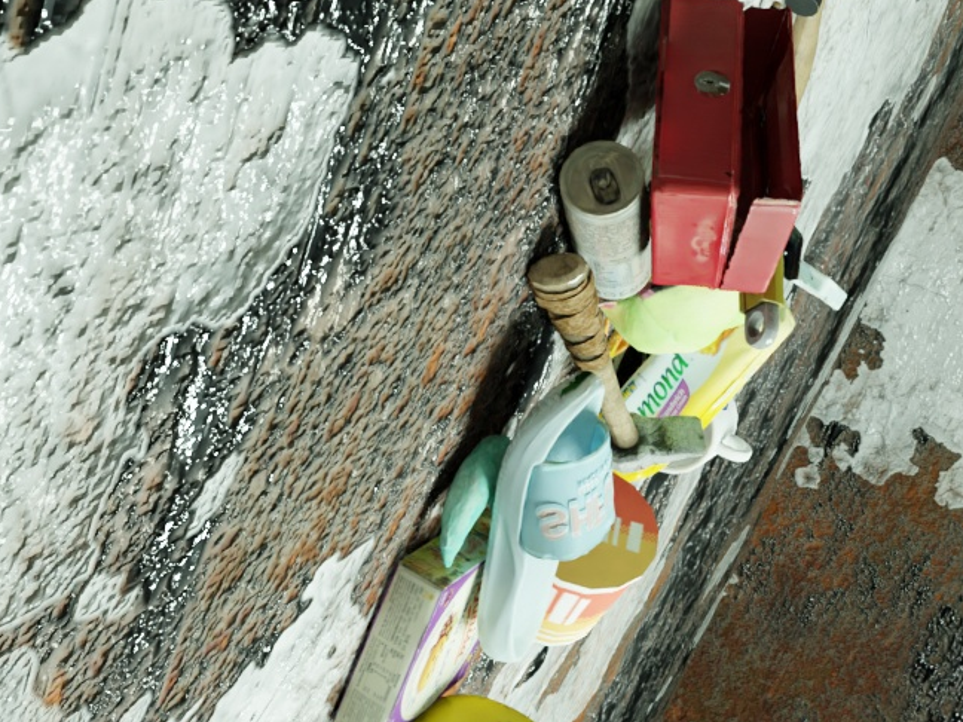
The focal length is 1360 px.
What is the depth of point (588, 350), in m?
0.986
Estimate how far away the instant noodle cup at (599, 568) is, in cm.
115.9
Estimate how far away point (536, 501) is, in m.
0.934
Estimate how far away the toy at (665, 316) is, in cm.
105.3
